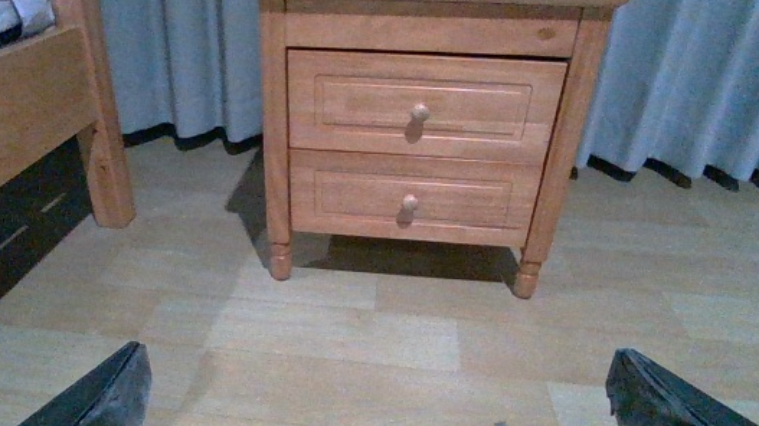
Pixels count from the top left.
estimated width of the drawer @ (467, 108): 136 mm
true length of the drawer @ (467, 108): 355 mm
the drawer @ (467, 108) ↔ the nightstand @ (429, 81) distance: 63 mm
the drawer @ (467, 108) camera depth: 768 mm
